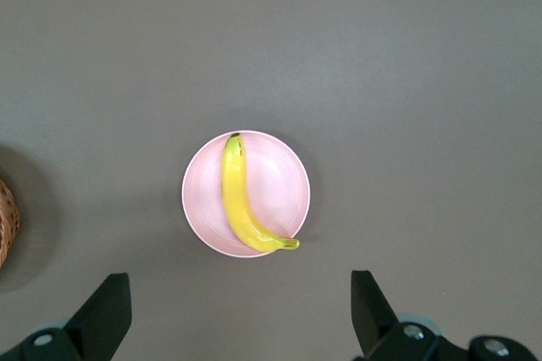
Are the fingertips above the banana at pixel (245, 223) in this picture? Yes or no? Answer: no
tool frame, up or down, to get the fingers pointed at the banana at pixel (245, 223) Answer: down
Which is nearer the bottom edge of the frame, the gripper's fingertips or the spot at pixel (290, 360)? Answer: the spot at pixel (290, 360)
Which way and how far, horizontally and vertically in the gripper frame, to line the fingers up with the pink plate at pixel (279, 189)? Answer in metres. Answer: right 0.036 m; down 0.065 m
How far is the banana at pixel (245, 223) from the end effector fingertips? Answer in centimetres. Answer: 40.1 cm
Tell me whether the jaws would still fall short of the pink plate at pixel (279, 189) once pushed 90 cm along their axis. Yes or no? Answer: no
